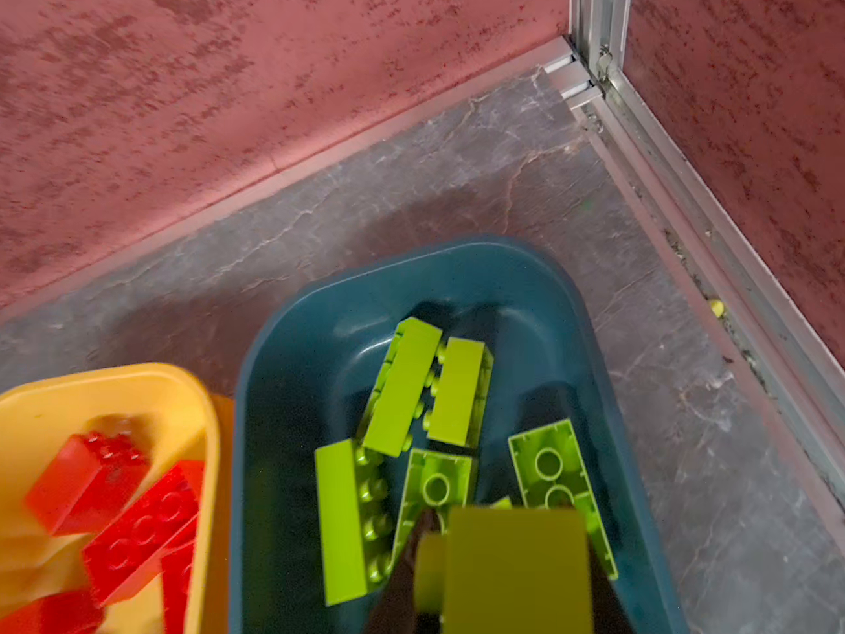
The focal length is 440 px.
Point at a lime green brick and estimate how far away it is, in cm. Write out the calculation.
Position in the image: (357, 527)
Endpoints: (320, 524), (390, 518)
Apparent span = √((390 - 320)² + (524 - 518)²) = 70 px
Real span ≈ 3.2 cm
Distance = focal length × real span / apparent span = 440 × 3.2 / 70 = 20.1 cm
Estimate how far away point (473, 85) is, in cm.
35.1
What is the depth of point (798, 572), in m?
0.195
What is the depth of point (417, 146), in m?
0.320
